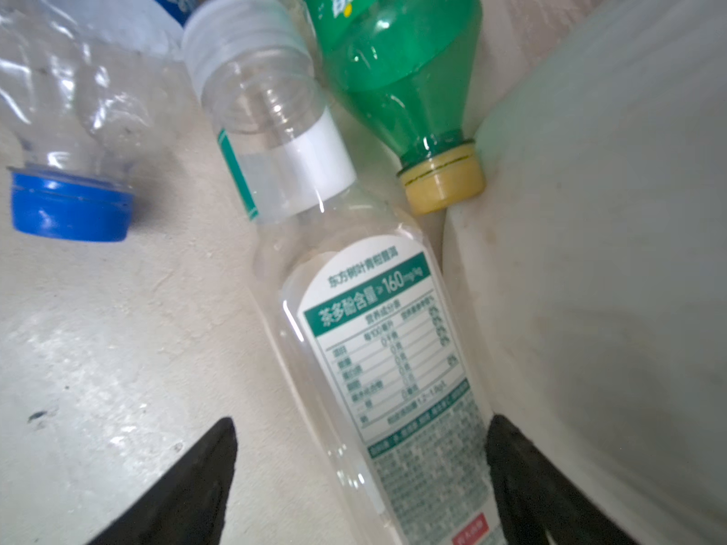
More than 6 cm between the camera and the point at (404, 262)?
yes

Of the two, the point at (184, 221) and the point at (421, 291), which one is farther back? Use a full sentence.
In terms of distance to the camera, between the point at (184, 221) and the point at (421, 291) the larger belongs to the point at (184, 221).

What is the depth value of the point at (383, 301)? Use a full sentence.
The point at (383, 301) is at a depth of 8.5 cm.

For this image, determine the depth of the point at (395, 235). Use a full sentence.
In this image, the depth of the point at (395, 235) is roughly 8.9 cm.

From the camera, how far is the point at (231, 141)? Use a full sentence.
The point at (231, 141) lies at roughly 9.6 cm from the camera.

